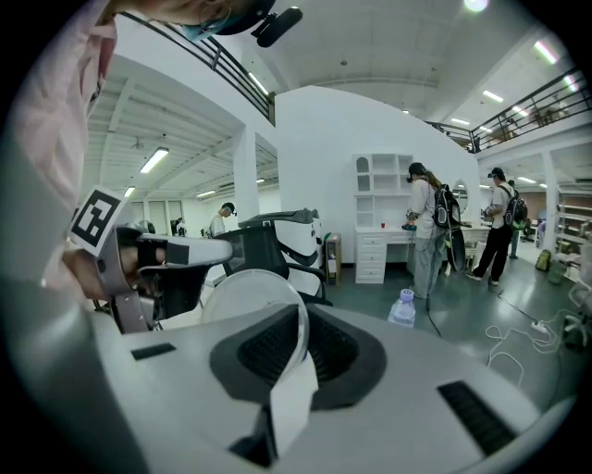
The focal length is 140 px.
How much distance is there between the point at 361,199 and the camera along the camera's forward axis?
1979 mm

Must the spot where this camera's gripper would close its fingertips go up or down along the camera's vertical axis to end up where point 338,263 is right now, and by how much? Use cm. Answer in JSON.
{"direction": "down", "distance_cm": 34.8}

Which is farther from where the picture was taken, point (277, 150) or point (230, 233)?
point (277, 150)

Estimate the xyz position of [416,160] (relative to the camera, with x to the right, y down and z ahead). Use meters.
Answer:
(1.870, -1.208, 1.717)

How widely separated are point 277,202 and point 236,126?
3.150 metres

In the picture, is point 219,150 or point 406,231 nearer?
point 406,231

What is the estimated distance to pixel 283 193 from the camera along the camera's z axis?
2.467 m

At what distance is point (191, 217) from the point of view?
15.635 ft

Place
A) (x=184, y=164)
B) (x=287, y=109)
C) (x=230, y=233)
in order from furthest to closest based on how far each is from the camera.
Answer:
(x=184, y=164) → (x=287, y=109) → (x=230, y=233)

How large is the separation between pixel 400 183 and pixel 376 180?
0.373 metres

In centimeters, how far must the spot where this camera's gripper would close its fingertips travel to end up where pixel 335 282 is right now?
189.2

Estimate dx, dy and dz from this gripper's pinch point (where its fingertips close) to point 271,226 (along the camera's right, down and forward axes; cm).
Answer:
(-24.5, -12.3, 103.3)

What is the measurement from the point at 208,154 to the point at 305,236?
274.5 cm

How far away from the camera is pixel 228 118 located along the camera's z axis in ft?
4.315

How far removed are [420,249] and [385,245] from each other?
1.474 ft

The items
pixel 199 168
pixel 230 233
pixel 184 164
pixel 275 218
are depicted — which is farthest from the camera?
pixel 199 168

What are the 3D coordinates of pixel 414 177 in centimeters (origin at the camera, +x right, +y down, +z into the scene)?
(125.9, -64.1, 123.1)

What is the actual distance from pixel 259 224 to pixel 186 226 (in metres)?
5.413

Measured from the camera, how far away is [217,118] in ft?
4.253

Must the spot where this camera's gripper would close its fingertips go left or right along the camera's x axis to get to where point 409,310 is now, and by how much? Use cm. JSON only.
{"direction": "right", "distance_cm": 26.9}

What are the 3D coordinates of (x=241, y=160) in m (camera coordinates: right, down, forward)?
(-0.782, -0.969, 1.609)

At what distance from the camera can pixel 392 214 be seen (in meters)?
1.932

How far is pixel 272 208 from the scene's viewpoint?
4.702 meters

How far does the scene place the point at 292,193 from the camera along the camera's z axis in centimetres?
241.8

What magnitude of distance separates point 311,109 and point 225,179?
3.445 meters

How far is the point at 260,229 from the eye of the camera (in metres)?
1.066

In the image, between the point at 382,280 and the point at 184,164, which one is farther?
the point at 184,164
